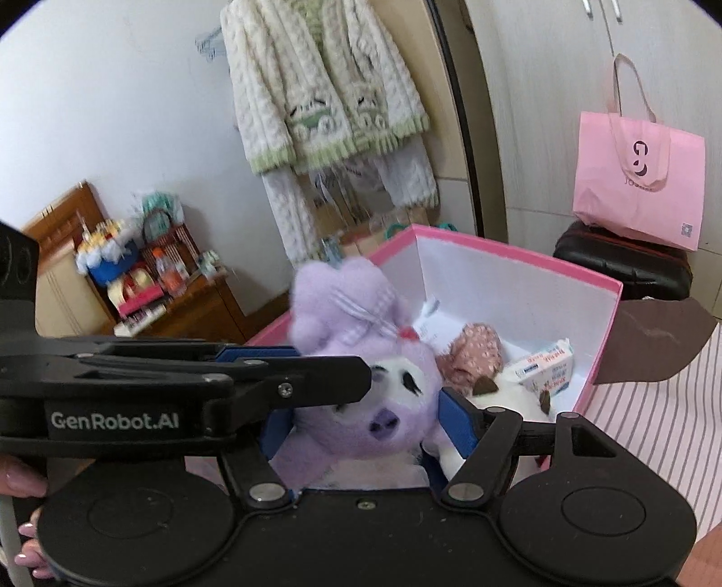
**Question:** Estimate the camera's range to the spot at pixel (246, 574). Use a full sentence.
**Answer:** Along the camera's viewing axis, the spot at pixel (246, 574) is 1.4 inches out.

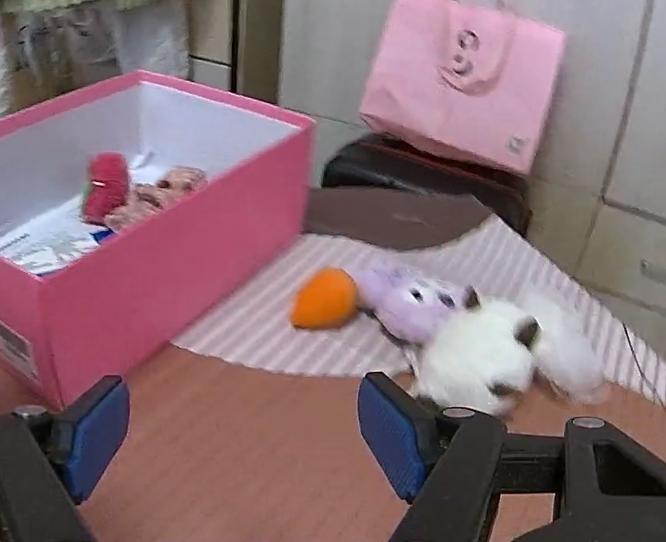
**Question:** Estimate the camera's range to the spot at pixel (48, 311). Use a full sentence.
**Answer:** Along the camera's viewing axis, the spot at pixel (48, 311) is 11.0 inches out.

